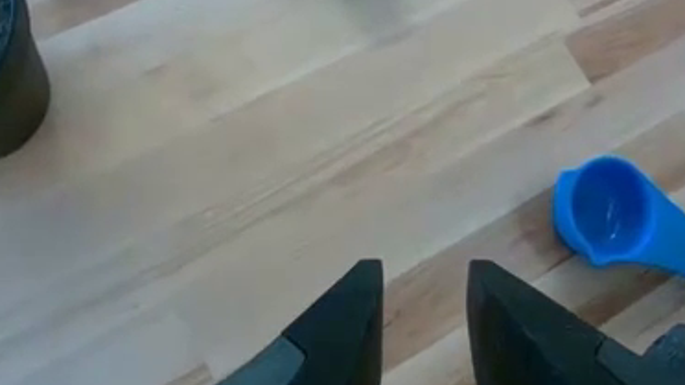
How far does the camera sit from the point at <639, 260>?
34.0 centimetres.
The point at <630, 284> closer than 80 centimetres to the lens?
Yes.
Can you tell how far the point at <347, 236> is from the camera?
35.4 centimetres.
